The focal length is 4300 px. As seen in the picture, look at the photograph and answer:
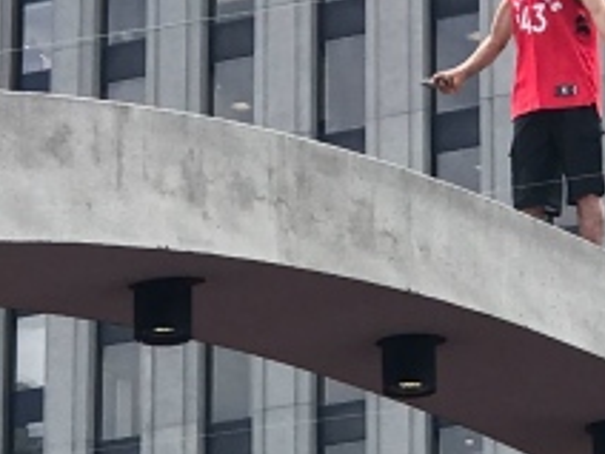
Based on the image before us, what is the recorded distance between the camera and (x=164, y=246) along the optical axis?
16756 mm

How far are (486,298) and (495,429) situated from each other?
1.52m

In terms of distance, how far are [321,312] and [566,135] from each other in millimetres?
3866

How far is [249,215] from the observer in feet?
56.4

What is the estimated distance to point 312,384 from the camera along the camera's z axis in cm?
7949

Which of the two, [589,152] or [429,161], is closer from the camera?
[589,152]

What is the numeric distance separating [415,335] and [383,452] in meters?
59.7

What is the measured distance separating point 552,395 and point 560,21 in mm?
2784

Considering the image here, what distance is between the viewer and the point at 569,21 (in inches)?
841

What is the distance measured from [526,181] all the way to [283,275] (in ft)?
15.0

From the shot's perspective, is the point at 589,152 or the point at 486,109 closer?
the point at 589,152

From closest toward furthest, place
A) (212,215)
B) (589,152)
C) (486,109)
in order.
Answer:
(212,215), (589,152), (486,109)

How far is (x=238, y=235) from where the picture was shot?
17.1 m

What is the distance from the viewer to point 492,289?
18.3m

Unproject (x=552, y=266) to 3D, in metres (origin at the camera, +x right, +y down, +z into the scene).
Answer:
(1.08, 0.17, 18.59)

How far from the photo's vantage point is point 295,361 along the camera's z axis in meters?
18.9

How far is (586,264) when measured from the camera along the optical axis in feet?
61.6

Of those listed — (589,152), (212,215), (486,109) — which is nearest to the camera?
(212,215)

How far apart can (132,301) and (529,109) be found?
4.85 meters

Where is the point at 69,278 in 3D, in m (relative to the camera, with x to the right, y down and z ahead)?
(-0.92, 0.20, 17.10)

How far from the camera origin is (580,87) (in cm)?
2156

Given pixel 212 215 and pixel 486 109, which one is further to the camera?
pixel 486 109

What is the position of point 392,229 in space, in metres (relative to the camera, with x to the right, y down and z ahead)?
(0.37, 0.01, 17.85)
